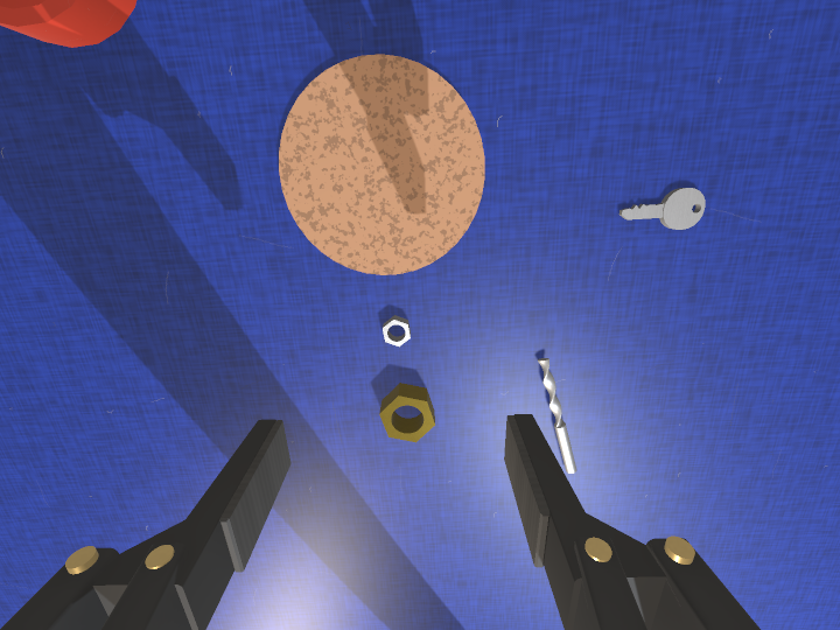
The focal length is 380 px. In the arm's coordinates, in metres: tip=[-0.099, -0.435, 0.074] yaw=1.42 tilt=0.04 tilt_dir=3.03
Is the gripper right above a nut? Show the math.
Nut: at (397, 338)
Spot straight below the gripper: (406, 337)
Offset right in the picture: about -0.004 m
Offset up in the picture: about 0.001 m
Picture right, in the arm's axes = (cos(yaw), sin(yaw)) = (cos(1.42), sin(1.42)) = (0.150, 0.989)
Picture up, in the arm's axes = (-sin(yaw), cos(yaw)) = (-0.989, 0.150)
Move = offset right * picture right + offset up * picture up = -0.004 * (0.150, 0.989) + 0.001 * (-0.989, 0.150) = (-0.002, -0.004) m
Target = tip + move = (-0.099, -0.435) + (-0.002, -0.004) = (-0.101, -0.439) m
Distance to move = sqrt((-0.002)^2 + (-0.004)^2) = 0.004 m
Lined up (within 0.02 m)? 0.004 < 0.02, so yes
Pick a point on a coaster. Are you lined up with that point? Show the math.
Coaster: at (382, 165)
Spot straight below the gripper: (406, 337)
Offset right in the picture: about -0.007 m
Offset up in the picture: about 0.083 m
Picture right, in the arm's axes = (cos(yaw), sin(yaw)) = (cos(1.42), sin(1.42)) = (0.150, 0.989)
Picture up, in the arm's axes = (-sin(yaw), cos(yaw)) = (-0.989, 0.150)
Move = offset right * picture right + offset up * picture up = -0.007 * (0.150, 0.989) + 0.083 * (-0.989, 0.150) = (-0.083, 0.006) m
Target = tip + move = (-0.099, -0.435) + (-0.083, 0.006) = (-0.182, -0.429) m
Distance to move = sqrt((-0.083)^2 + 0.006^2) = 0.083 m
Lined up (within 0.02 m)? 0.083 >= 0.02, so no
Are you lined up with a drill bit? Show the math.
Drill bit: at (559, 422)
Spot straight below the gripper: (406, 337)
Offset right in the picture: about 0.081 m
Offset up in the picture: about -0.049 m
Picture right, in the arm's axes = (cos(yaw), sin(yaw)) = (cos(1.42), sin(1.42)) = (0.150, 0.989)
Picture up, in the arm's axes = (-sin(yaw), cos(yaw)) = (-0.989, 0.150)
Move = offset right * picture right + offset up * picture up = 0.081 * (0.150, 0.989) + (-0.049) * (-0.989, 0.150) = (0.061, 0.073) m
Target = tip + move = (-0.099, -0.435) + (0.061, 0.073) = (-0.038, -0.362) m
Distance to move = sqrt(0.061^2 + 0.073^2) = 0.095 m
Lined up (within 0.02 m)? 0.095 >= 0.02, so no
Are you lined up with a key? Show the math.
Key: at (671, 209)
Spot straight below the gripper: (406, 337)
Offset right in the picture: about 0.122 m
Offset up in the picture: about 0.061 m
Picture right, in the arm's axes = (cos(yaw), sin(yaw)) = (cos(1.42), sin(1.42)) = (0.150, 0.989)
Picture up, in the arm's axes = (-sin(yaw), cos(yaw)) = (-0.989, 0.150)
Move = offset right * picture right + offset up * picture up = 0.122 * (0.150, 0.989) + 0.061 * (-0.989, 0.150) = (-0.042, 0.130) m
Target = tip + move = (-0.099, -0.435) + (-0.042, 0.130) = (-0.141, -0.305) m
Distance to move = sqrt((-0.042)^2 + 0.130^2) = 0.137 m
Lined up (within 0.02 m)? 0.137 >= 0.02, so no
